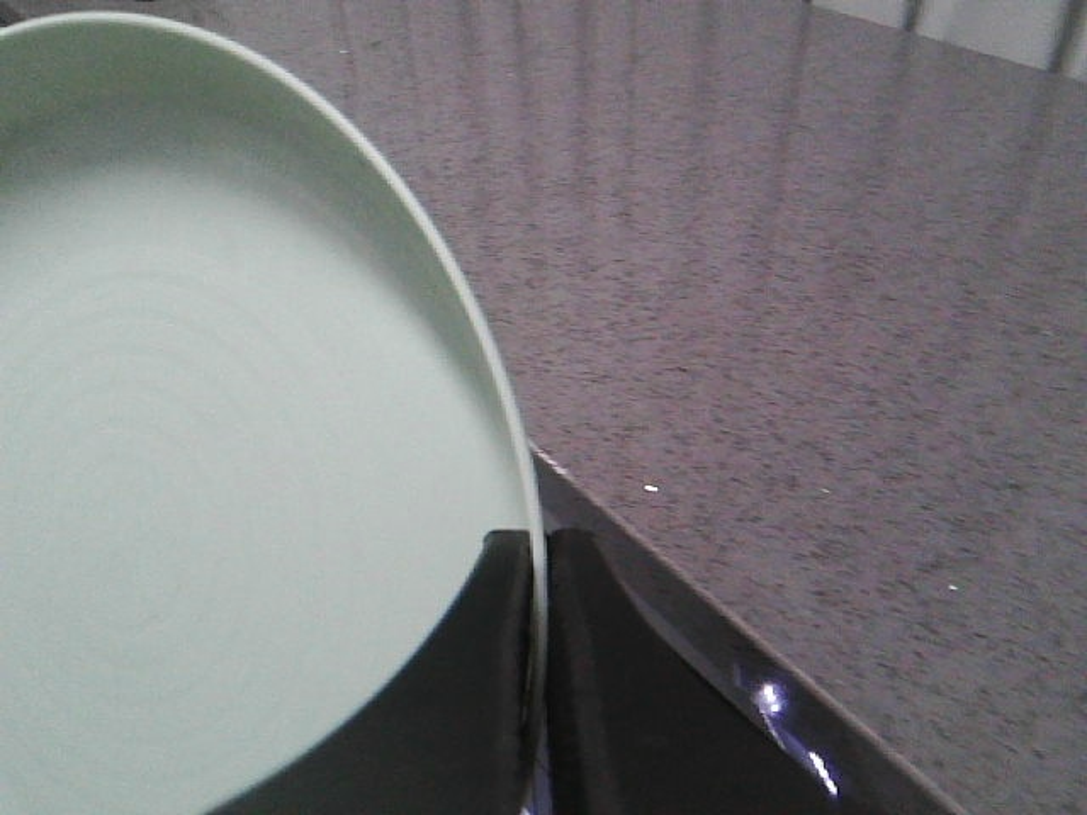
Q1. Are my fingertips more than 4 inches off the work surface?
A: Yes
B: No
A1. A

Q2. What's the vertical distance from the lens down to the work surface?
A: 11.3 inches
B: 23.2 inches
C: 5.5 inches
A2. A

